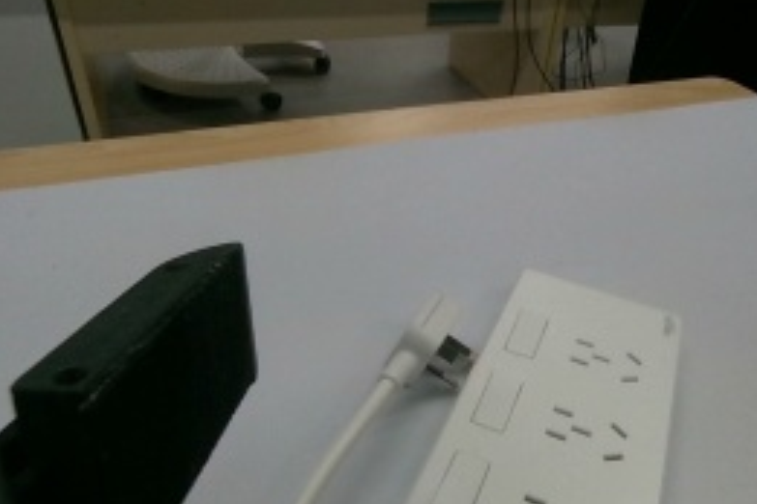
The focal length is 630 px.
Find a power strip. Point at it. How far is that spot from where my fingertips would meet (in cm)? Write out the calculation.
Where the fingertips would meet: pixel (512, 273), depth ≈ 11.4 cm
Power strip: pixel (532, 502), depth ≈ 22.5 cm
Forward = object depth − fingertip depth = 22.5 − 11.4 = 11.1 cm
Right of the fingertips ≈ 1.7 cm
Down from the fingertips ≈ 8.9 cm
Distance = √(forward² + right² + down²) = √(11.1² + 1.7² + 8.9²) = 14.3 cm
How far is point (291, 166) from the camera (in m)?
0.44
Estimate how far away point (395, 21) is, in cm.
149.1
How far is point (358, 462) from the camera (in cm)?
25.9
